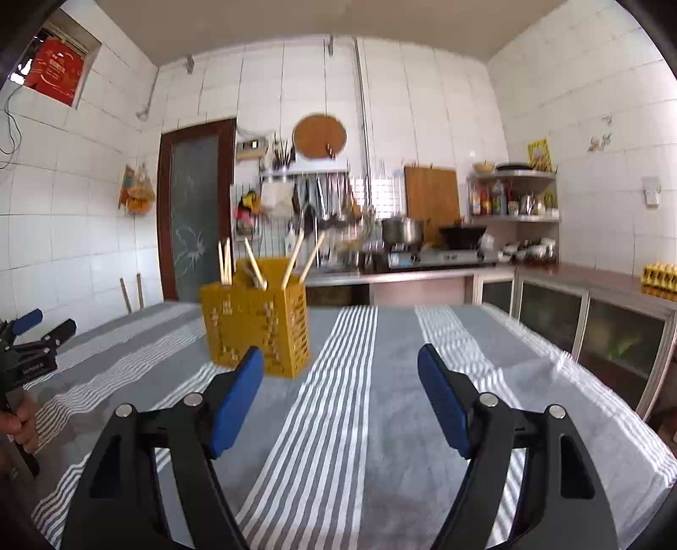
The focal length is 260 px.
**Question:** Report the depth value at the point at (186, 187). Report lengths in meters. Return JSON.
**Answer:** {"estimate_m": 1.58}

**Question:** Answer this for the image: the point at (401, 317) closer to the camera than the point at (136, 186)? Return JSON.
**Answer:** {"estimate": true}

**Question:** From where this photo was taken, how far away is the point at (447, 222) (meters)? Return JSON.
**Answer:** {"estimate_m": 1.76}

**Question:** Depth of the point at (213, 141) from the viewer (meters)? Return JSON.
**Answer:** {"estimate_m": 1.54}

